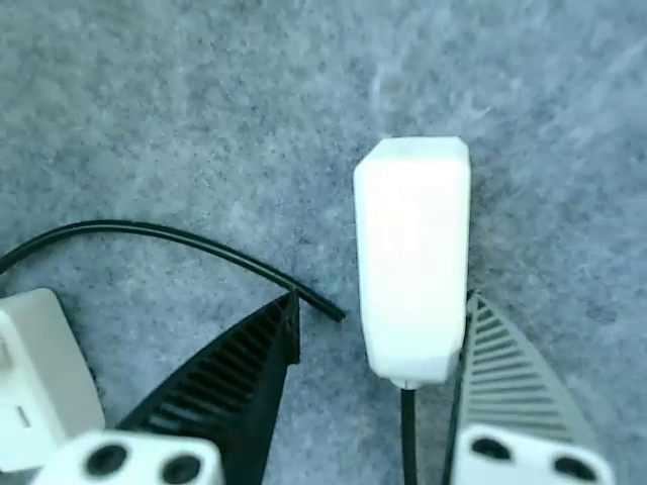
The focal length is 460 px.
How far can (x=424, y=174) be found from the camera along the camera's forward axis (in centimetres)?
8.8

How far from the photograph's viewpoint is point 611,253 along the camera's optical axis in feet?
0.35

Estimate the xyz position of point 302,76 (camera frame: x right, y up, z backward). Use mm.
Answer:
(-5, 39, -108)

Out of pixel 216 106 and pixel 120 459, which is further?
pixel 216 106

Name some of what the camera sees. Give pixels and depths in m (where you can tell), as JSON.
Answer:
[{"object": "black cord", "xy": [154, 229]}, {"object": "white outlet socket", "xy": [413, 258], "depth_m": 0.093}]

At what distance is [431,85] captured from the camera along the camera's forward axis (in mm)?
104

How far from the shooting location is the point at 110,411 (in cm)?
14.4

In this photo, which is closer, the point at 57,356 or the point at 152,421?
the point at 152,421

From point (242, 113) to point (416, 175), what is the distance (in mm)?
49

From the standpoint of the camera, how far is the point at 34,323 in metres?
0.13

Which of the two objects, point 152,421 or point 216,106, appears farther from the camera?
point 216,106

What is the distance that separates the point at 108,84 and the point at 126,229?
3.8 centimetres

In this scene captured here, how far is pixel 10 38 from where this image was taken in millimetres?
118

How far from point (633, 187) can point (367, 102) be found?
63 millimetres

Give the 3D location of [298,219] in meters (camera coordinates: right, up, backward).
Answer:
(-0.006, 0.006, -0.118)

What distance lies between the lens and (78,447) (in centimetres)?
7.4

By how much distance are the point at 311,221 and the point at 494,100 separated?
0.168 feet

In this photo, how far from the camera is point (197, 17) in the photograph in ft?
0.36
